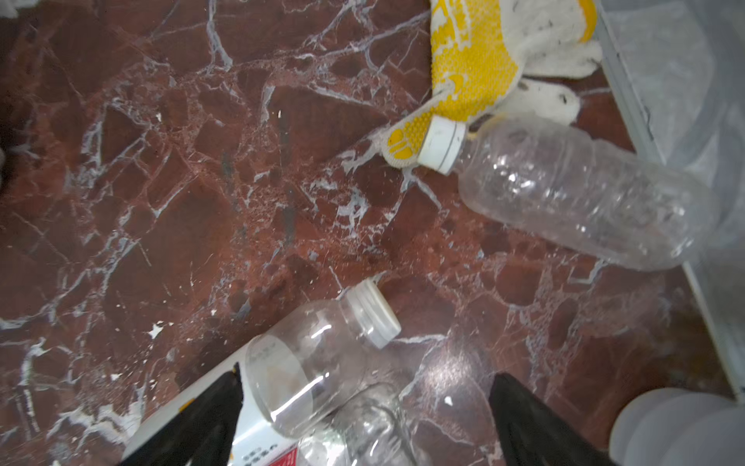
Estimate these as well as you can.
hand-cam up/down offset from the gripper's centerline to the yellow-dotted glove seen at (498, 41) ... 11.9 cm up
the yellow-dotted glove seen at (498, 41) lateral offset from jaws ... 10.0 cm to the right
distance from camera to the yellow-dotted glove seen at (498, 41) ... 18.8 cm
